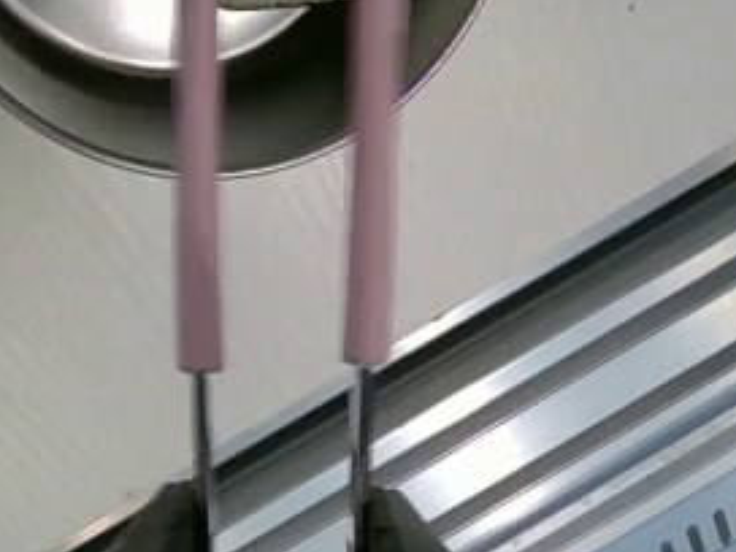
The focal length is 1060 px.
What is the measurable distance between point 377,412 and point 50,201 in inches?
4.56

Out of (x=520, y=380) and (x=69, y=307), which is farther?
(x=520, y=380)

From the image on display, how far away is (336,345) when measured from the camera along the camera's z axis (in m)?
0.30

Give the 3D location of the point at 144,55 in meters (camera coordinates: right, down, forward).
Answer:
(-0.052, -0.051, 0.249)

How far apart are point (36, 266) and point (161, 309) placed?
3.5 centimetres

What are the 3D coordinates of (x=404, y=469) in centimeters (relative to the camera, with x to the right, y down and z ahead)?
(1.1, 6.1, 32.7)

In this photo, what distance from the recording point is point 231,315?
11.31 inches

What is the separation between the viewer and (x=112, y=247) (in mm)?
269

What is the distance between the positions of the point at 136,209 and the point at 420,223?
7.9cm

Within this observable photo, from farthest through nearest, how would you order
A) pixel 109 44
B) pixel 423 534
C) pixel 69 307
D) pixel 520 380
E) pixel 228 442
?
pixel 520 380 → pixel 228 442 → pixel 69 307 → pixel 109 44 → pixel 423 534

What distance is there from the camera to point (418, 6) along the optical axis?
22.1 centimetres

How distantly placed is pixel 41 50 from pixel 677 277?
0.20m

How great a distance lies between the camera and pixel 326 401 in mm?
309

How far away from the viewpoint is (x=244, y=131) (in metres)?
0.22

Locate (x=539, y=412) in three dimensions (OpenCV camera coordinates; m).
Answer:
(0.054, 0.044, 0.336)

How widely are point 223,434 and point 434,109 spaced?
0.355 ft

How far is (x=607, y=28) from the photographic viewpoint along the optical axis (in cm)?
29.3

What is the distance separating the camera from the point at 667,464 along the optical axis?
1.187 feet

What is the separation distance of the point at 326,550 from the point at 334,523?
10 mm

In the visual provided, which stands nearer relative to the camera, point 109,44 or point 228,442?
point 109,44

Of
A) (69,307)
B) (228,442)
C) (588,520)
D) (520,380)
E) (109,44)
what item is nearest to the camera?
(109,44)

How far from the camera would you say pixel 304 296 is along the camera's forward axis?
0.29 meters

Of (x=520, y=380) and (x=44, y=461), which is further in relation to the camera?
(x=520, y=380)
